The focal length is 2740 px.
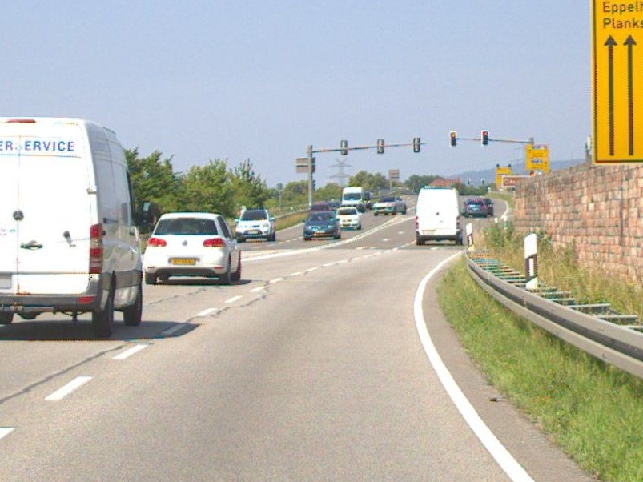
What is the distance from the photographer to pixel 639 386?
19781 mm

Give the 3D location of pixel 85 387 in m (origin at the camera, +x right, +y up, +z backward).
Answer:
(-2.03, -1.25, -23.57)

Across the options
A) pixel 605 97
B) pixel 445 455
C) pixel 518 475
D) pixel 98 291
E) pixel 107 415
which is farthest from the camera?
pixel 605 97

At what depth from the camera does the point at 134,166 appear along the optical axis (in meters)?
33.3

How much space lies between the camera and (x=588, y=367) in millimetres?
21659

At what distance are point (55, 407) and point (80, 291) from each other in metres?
9.82

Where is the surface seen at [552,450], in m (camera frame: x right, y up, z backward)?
(1.51, -1.36, -17.90)

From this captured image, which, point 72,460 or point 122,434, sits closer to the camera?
point 72,460

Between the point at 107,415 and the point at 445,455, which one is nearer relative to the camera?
the point at 445,455

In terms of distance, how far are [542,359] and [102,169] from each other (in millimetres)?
6917

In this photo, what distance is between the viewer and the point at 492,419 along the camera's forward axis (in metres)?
20.4

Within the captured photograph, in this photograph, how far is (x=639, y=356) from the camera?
19.1 m

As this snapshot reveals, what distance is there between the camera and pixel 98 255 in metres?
31.2

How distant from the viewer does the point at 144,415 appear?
20.6 meters

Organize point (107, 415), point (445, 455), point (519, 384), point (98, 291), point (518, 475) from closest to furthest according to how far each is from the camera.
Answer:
1. point (518, 475)
2. point (445, 455)
3. point (107, 415)
4. point (519, 384)
5. point (98, 291)

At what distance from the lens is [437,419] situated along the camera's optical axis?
807 inches

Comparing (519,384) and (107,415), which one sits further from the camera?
(519,384)

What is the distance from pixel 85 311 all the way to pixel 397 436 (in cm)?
1370

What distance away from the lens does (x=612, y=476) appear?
634 inches

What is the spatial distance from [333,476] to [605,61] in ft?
71.2

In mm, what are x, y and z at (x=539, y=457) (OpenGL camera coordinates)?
(1384, -1370, -17477)

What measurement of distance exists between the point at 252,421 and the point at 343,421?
26.5 inches

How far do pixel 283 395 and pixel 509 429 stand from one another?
3841 millimetres
